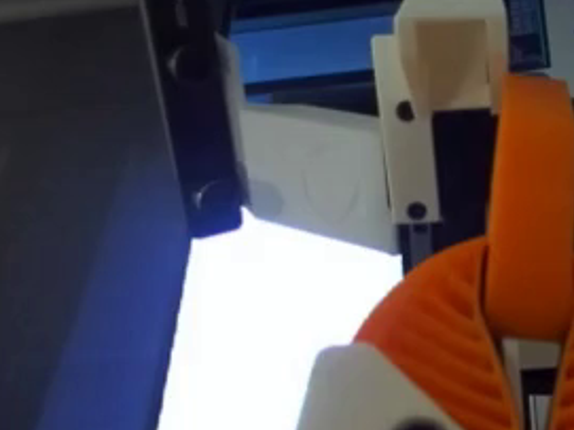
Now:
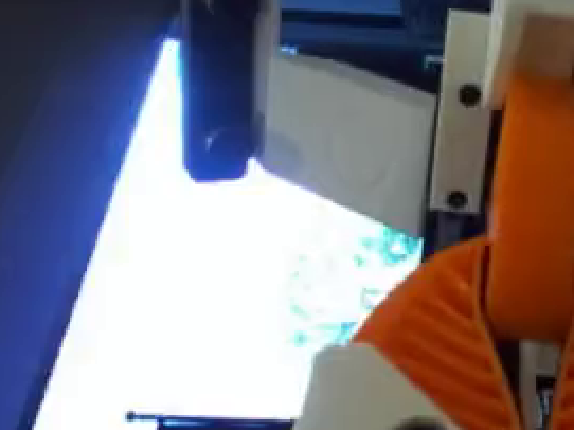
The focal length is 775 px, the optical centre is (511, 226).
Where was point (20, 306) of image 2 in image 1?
[115, 395]
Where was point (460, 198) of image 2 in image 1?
[420, 208]
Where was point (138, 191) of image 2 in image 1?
[208, 270]
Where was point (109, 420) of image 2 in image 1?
out of view
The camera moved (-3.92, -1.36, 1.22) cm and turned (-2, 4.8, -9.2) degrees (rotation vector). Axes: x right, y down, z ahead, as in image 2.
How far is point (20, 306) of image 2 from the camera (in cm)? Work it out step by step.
In image 1: (115, 395)
Lens distortion: small
Corrected for the turn = (115, 395) rotated by (2, -4.8, 9.2) degrees = (11, 301)
Parallax in x = 11 - 20 = -9 px, too small to triangulate
Depth by eye ≈ 263.3 cm
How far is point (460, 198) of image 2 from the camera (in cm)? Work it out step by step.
In image 1: (420, 208)
Lens distortion: small
Corrected for the turn = (420, 208) rotated by (2, -4.8, 9.2) degrees = (360, 161)
Parallax in x = 360 - 460 = -100 px
Pixels from centre = 360 - 511 = -151 px
Depth = (focal length · move right - pixels from centre · move ahead) / parallax = (775 · (-3.92) - (-151) · 1.22) / (-100) = (-3038 - (-184.22)) / (-100) = -2853.78 / (-100) = 28.5 cm
